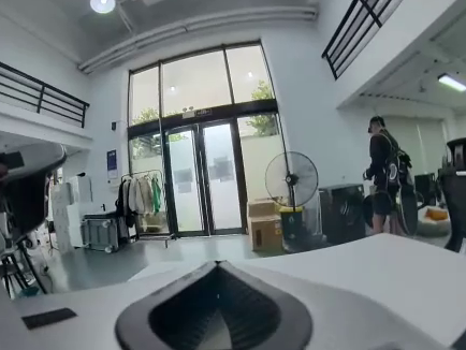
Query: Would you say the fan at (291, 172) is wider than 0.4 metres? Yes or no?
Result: yes
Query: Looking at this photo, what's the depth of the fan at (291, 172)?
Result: 2.30 metres
